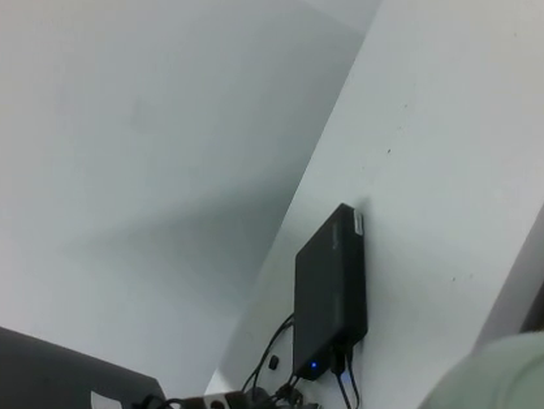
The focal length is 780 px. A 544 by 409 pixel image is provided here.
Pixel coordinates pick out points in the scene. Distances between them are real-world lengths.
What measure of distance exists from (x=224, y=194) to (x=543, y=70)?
0.679 m

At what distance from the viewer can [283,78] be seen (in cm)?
129.4

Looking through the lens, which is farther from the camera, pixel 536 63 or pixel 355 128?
pixel 355 128

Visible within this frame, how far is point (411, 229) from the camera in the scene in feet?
2.731

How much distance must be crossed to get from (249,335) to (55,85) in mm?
481

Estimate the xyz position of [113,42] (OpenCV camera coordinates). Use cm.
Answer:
(-23.8, -24.4, 119.1)

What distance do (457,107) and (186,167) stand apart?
54.9 cm

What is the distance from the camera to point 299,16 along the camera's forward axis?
4.173ft

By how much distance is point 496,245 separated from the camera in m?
0.688

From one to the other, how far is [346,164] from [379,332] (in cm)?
31.1

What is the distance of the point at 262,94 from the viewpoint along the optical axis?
4.237 feet

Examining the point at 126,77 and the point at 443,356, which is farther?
the point at 126,77

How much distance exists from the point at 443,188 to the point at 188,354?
70.8 cm

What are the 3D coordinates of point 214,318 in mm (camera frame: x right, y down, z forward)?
(-102, 201, 1372)

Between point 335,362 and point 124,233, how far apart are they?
542 millimetres

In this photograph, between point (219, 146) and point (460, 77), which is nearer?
point (460, 77)

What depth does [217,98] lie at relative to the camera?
126.9cm

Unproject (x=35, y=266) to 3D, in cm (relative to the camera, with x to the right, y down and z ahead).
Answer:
(-37.9, 9.9, 124.4)

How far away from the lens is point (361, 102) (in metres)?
1.107

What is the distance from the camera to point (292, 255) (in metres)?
1.147

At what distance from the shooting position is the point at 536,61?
744mm
